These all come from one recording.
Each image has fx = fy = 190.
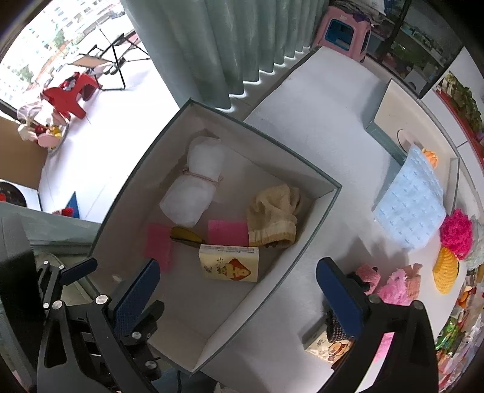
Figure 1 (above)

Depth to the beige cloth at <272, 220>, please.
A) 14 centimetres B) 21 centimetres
B
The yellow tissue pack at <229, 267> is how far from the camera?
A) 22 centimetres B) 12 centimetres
A
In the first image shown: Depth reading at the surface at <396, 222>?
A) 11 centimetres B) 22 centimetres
B
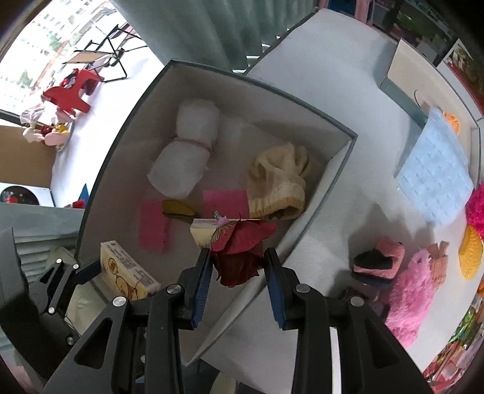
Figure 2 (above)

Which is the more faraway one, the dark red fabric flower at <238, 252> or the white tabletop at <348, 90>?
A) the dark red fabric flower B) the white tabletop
B
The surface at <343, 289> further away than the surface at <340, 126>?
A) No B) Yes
B
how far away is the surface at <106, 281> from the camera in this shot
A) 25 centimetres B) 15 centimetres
B
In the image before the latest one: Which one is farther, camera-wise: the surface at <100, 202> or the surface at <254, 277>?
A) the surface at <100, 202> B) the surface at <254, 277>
A
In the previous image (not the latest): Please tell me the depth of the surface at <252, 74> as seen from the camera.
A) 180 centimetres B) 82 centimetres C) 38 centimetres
B
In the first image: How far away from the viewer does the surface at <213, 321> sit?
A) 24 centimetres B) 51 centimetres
A
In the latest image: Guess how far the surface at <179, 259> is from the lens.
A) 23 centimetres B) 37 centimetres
A
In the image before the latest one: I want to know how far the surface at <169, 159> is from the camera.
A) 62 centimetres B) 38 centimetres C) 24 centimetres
C
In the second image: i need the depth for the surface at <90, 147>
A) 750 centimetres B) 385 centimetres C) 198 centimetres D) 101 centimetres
D
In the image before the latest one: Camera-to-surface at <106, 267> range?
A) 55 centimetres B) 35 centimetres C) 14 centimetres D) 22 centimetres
D
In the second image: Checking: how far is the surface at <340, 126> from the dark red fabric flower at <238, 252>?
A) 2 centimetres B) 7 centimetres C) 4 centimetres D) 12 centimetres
D
